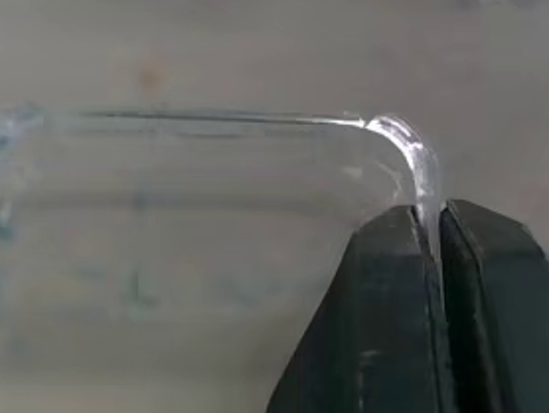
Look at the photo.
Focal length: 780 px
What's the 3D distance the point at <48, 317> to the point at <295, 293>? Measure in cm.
3.5 cm
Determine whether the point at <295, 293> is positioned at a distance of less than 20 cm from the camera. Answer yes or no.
yes
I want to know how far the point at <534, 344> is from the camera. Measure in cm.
6.5 cm
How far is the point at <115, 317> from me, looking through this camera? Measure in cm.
11.3 cm
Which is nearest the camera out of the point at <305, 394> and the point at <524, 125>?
the point at <305, 394>
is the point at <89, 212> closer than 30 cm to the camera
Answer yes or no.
yes
